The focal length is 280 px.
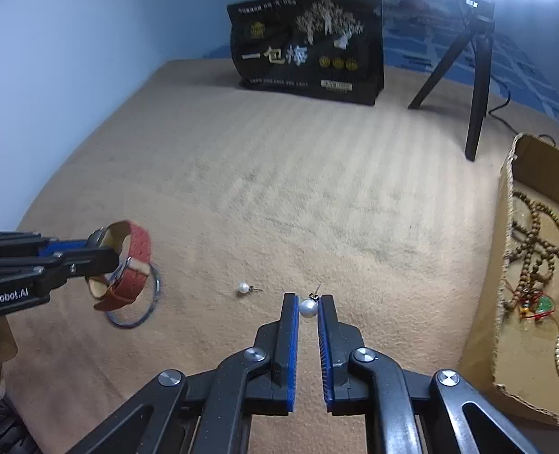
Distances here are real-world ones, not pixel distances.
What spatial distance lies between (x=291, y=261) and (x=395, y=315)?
0.093 meters

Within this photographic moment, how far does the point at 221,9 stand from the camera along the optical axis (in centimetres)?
63.2

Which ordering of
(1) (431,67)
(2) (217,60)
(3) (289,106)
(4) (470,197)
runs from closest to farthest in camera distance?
(4) (470,197) → (3) (289,106) → (1) (431,67) → (2) (217,60)

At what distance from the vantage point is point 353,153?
291 millimetres

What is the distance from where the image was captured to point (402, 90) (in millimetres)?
366

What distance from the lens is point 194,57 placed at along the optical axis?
2.109ft

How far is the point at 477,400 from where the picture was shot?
0.049 meters

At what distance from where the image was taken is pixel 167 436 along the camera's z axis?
0.048 meters

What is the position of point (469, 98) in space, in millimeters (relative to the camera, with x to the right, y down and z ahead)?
(315, -220, 343)

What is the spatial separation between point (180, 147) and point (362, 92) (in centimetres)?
26.1

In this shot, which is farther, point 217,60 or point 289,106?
point 217,60

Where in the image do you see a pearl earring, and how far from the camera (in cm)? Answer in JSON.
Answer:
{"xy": [308, 308], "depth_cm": 12.3}

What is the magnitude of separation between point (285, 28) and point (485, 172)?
0.336 metres

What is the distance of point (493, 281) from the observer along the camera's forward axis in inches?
5.54

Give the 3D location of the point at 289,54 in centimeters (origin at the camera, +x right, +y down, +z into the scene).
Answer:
(1.1, -25.9, 35.4)

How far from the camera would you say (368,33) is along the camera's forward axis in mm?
280

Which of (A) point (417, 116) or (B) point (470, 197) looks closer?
(B) point (470, 197)

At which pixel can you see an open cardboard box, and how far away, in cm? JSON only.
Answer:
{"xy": [520, 240], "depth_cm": 18.3}

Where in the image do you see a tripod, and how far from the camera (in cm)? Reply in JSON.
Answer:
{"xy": [477, 66], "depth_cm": 21.4}

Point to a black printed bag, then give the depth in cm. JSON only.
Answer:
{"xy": [310, 48], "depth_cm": 33.3}

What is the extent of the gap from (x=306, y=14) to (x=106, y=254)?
1.225 feet
